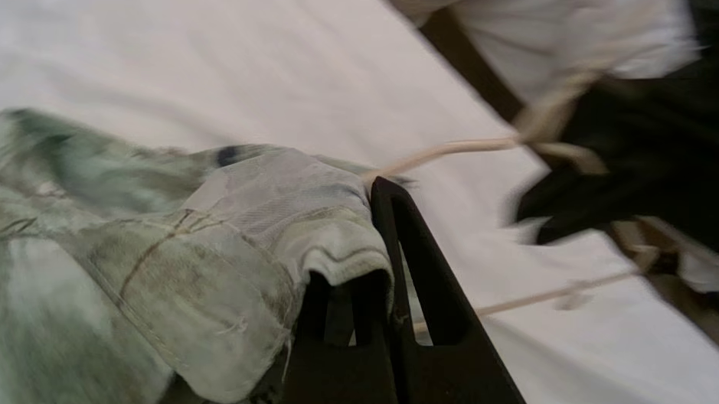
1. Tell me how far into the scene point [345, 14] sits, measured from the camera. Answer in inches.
21.6
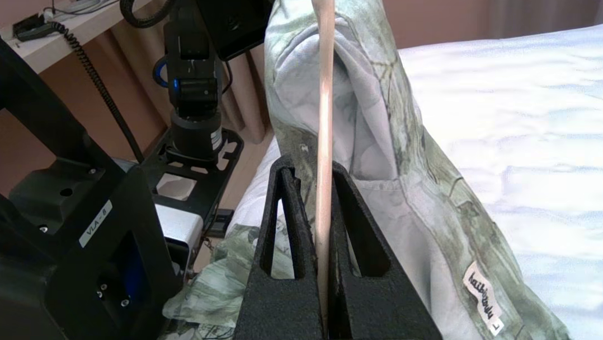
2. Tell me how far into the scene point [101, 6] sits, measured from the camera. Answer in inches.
52.2
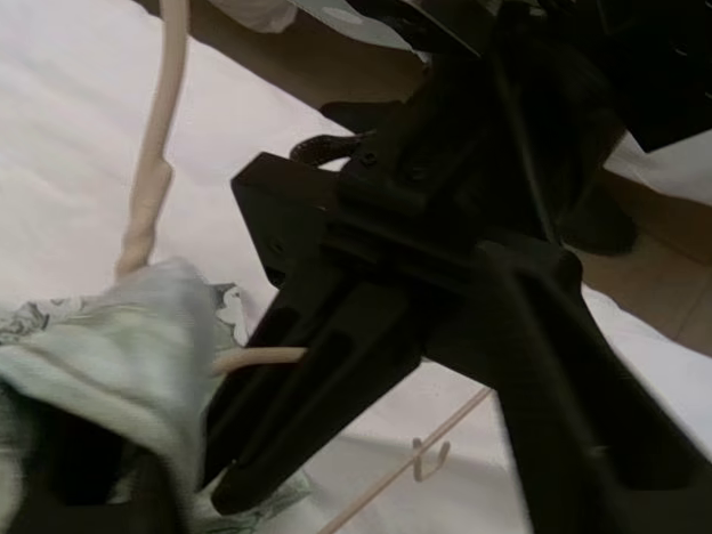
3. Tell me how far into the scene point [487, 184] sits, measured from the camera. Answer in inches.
8.1
